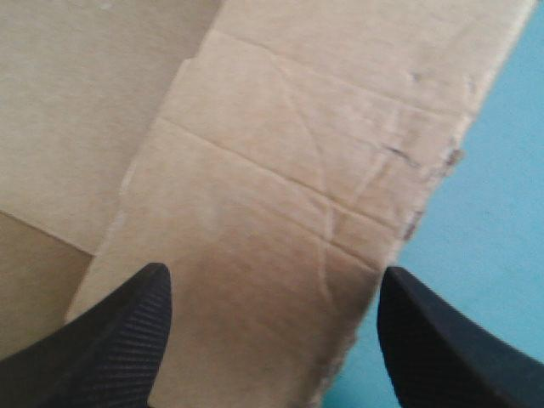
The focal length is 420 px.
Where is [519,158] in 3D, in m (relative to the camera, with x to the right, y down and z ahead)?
(0.137, -0.014, 0.233)

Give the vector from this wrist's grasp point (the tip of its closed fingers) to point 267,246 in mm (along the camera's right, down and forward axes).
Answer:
(-3, -12, 11)

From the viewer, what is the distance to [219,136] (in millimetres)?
142

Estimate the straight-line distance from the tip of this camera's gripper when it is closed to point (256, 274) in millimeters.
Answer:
13

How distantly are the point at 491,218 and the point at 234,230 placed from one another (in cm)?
16.5

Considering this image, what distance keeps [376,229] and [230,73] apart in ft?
0.23

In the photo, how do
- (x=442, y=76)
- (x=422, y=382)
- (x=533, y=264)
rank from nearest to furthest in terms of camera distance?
(x=422, y=382) < (x=442, y=76) < (x=533, y=264)

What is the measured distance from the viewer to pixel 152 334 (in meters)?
0.10

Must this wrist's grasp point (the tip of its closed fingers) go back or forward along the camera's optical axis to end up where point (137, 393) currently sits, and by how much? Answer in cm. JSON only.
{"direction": "back", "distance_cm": 2.5}

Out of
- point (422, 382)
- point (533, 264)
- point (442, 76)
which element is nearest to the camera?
point (422, 382)

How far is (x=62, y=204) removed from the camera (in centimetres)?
24.6

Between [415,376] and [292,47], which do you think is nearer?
[415,376]

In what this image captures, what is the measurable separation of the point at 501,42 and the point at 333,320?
0.319 feet

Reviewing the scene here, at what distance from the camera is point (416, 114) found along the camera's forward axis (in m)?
0.13

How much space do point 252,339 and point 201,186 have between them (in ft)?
0.17

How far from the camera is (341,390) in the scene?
0.24 meters

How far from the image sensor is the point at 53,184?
0.811 ft

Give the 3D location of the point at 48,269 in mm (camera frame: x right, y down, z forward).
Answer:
(-127, 49, 242)

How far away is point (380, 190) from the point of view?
0.418 ft

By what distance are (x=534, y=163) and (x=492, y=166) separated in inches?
0.86

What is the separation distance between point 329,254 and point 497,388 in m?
0.07

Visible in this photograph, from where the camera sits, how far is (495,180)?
23.4 centimetres

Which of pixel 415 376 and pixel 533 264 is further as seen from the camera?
pixel 533 264

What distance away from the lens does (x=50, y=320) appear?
24.1cm

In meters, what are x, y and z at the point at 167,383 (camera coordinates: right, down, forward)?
(-0.034, 0.066, 0.140)

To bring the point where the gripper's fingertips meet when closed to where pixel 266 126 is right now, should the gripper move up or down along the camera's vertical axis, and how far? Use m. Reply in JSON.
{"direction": "up", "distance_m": 0.051}

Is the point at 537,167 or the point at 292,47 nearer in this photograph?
the point at 292,47
